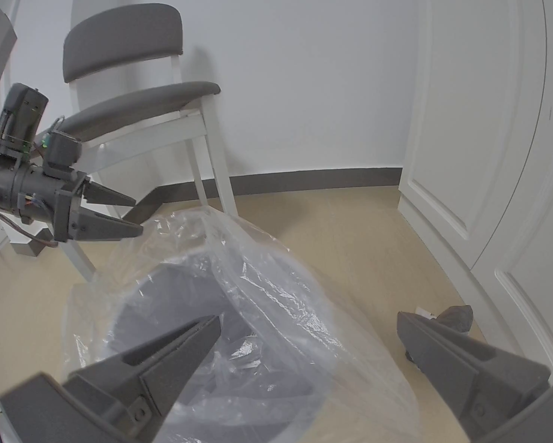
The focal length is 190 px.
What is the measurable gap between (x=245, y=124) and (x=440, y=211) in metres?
0.727

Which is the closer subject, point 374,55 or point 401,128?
point 374,55

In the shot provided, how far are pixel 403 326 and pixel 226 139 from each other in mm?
824

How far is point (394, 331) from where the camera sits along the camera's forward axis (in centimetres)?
32.1

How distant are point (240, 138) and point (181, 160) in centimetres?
28.9

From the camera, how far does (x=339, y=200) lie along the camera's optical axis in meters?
0.759

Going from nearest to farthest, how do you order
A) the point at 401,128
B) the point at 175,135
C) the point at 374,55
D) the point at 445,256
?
the point at 175,135, the point at 445,256, the point at 374,55, the point at 401,128

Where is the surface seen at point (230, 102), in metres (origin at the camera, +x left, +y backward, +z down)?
(0.186, -0.672, -0.447)

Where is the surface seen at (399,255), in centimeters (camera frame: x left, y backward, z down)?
(-34.7, -48.3, 10.0)

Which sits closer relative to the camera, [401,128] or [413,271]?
[413,271]

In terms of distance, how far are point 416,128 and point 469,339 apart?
24.88 inches

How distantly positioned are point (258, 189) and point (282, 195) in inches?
4.41

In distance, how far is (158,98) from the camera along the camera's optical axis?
24.6 cm

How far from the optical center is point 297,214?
0.716 metres

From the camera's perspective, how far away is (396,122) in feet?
2.159

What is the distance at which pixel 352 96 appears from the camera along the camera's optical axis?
62.5 centimetres

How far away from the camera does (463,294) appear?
0.322 metres

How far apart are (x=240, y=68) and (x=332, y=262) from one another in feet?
2.405

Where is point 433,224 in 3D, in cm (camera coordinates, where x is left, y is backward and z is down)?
(-43.0, -42.9, 0.8)

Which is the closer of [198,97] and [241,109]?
[198,97]

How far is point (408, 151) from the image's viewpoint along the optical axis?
1.702 ft

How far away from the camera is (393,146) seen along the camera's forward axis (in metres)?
0.717

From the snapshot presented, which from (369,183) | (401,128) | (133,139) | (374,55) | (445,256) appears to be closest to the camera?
(133,139)
